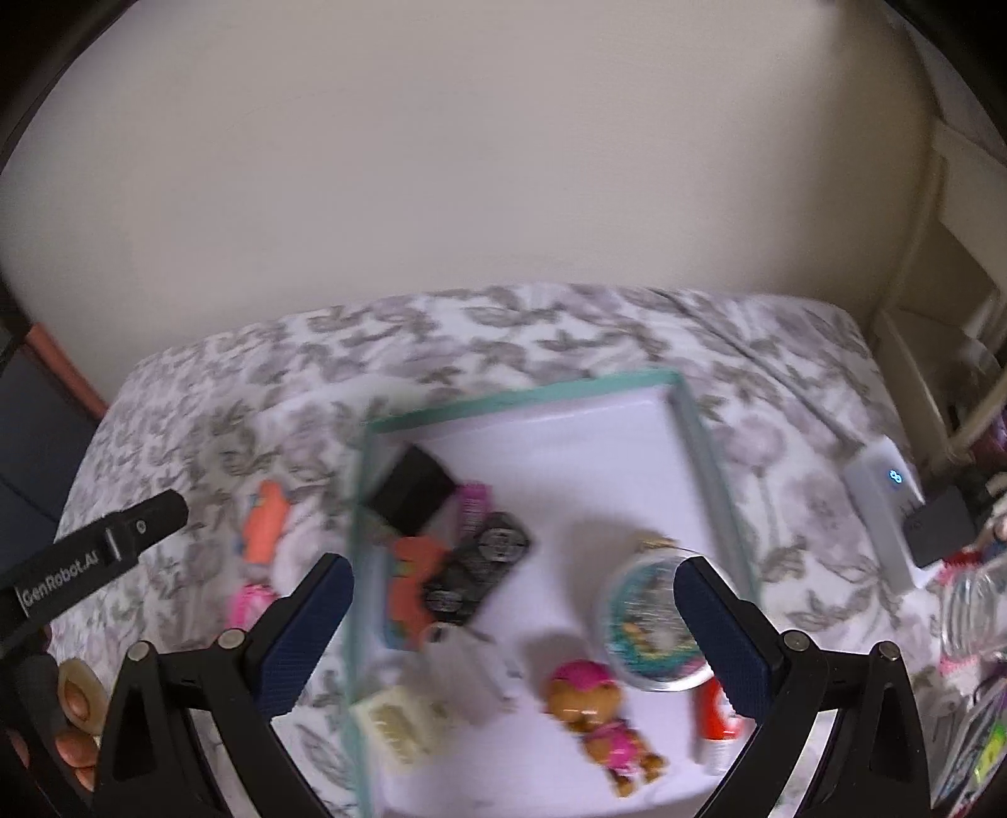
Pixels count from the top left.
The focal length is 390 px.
Depth comparison of the round bead tub at (651, 614) and the black car at (479, 565): the farther is the black car.
The z-distance from the camera to the red tube at (715, 723) is 14.0 centimetres.
Edge to edge, the black charger at (413, 488) spans 4.9 centimetres.
In this image, the depth of the teal-rimmed box at (522, 399) is roughly 26.4 centimetres.
